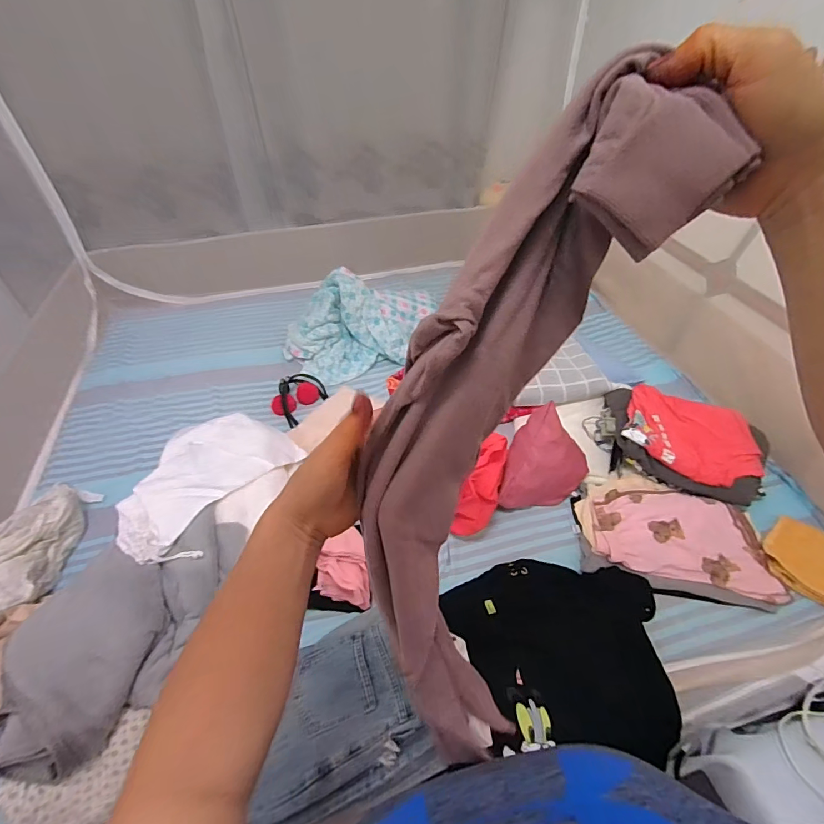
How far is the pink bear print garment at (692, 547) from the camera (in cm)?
101.8
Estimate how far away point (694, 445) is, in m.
1.096
